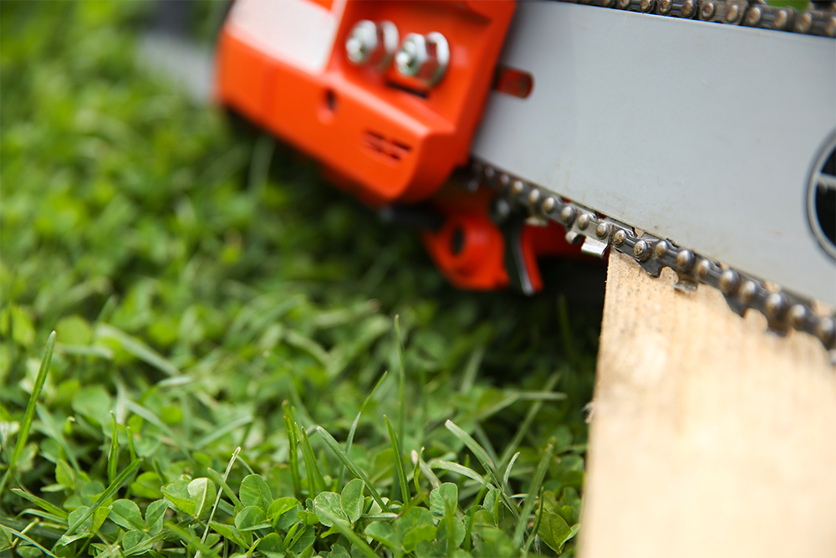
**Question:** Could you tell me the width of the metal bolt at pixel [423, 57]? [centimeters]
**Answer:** I'd say 2.0 centimeters.

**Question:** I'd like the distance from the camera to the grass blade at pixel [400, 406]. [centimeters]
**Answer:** Close to 29.6 centimeters.

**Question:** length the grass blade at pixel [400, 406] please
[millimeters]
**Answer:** Somewhere around 67 millimeters.

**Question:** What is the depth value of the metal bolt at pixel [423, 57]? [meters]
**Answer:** Maybe 0.316 meters.

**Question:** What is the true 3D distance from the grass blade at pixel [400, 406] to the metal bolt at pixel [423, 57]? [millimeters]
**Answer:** That's roughly 138 millimeters.

